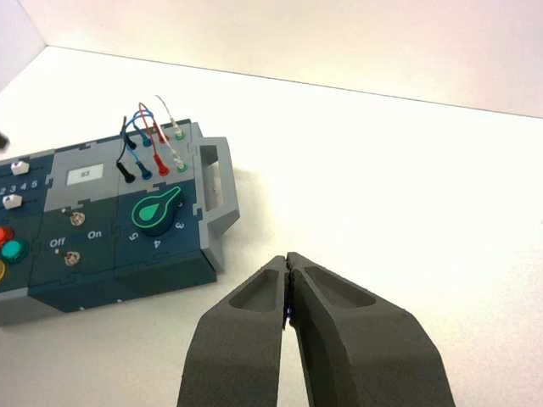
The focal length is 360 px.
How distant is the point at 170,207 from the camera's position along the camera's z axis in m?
0.411

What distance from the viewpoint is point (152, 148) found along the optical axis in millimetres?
485

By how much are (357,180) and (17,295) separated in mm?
452

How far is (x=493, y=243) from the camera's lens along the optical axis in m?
0.454

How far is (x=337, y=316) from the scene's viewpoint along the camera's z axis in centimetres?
8.4

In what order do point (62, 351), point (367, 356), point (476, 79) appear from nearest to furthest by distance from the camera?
1. point (367, 356)
2. point (62, 351)
3. point (476, 79)

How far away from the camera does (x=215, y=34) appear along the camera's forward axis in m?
0.630

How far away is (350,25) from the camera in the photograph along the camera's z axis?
1.754 feet

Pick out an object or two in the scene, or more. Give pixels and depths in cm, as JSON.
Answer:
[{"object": "back wall", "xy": [383, 43], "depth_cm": 54.0}, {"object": "knob", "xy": [155, 213], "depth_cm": 40.4}]

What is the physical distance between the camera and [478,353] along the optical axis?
0.391 metres

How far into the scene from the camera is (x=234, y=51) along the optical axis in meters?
0.646

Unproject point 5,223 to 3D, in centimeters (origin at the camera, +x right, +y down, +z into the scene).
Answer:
(-33.8, 2.5, 44.7)

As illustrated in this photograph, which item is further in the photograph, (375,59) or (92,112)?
(92,112)

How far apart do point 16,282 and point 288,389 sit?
0.331 meters

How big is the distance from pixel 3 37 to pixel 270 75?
56.2cm

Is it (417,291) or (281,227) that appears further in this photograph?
(281,227)

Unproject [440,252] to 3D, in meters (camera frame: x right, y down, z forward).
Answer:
(0.212, 0.061, 0.456)

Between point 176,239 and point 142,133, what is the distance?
180 millimetres
